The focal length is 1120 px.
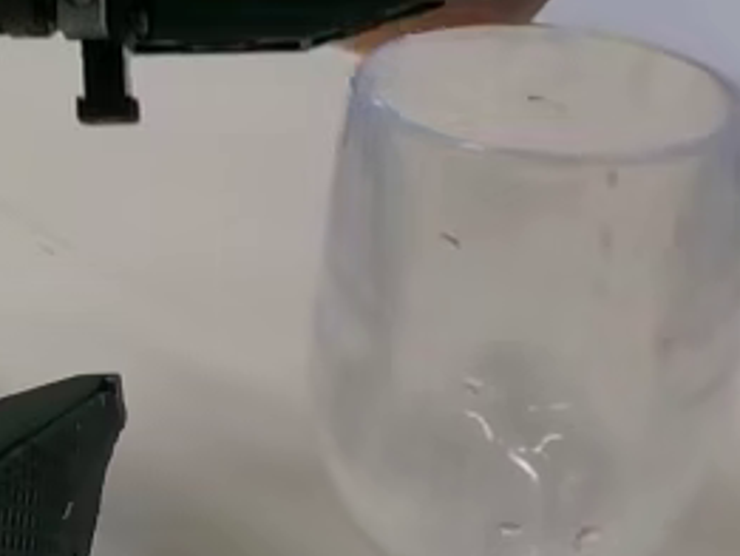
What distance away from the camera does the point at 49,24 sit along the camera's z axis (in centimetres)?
21.8

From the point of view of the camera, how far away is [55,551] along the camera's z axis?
83 mm

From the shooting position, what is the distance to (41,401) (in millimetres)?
91

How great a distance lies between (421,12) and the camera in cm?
22.1

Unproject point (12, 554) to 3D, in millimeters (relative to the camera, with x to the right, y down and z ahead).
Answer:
(-24, 19, 75)

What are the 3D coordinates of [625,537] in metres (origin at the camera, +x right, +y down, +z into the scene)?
(0.041, 0.042, 0.177)

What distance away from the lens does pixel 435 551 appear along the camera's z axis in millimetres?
176

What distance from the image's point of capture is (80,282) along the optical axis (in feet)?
1.525

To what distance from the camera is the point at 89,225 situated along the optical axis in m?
0.511

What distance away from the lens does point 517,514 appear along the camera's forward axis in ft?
0.561

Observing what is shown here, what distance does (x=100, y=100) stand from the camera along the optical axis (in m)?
0.230
